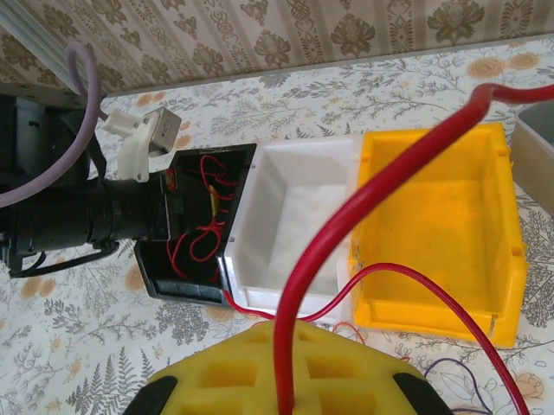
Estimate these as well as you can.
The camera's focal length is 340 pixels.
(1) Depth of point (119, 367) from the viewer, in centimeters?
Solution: Roughly 39.8 centimeters from the viewpoint.
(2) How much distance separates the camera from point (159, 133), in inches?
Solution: 12.4 inches.
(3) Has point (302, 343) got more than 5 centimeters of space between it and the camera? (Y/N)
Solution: Y.
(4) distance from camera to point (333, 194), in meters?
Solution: Its depth is about 0.409 meters.
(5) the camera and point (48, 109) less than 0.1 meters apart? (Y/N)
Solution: N.
